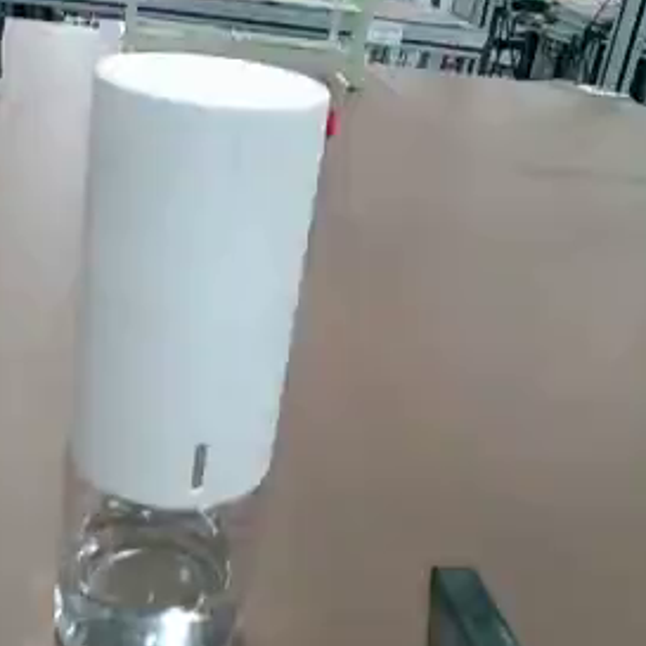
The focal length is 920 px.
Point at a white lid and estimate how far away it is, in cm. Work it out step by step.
Position in the image: (197, 292)
Edges: (178, 507), (214, 57)
Size in the image = √((214 - 178)² + (507 - 57)²) = 451 px
Actual size ≈ 12.5 cm
Depth = focal length · actual size / size in the image = 920 · 12.5 / 451 = 25.5 cm
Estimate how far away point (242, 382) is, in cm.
24.9
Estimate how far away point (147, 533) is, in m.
0.266
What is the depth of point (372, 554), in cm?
35.8
